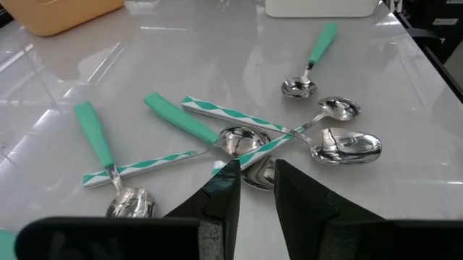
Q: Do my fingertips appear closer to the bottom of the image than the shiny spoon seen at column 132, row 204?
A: No.
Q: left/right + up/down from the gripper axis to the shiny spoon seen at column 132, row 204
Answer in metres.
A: You'd move 0.090 metres left and 0.062 metres down.
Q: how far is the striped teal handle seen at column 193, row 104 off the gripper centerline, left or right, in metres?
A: 0.055 metres left, more or less.
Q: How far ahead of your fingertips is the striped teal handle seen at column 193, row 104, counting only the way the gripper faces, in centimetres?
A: Close to 16.0 centimetres.
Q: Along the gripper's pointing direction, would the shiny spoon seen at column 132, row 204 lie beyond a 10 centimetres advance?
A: No.
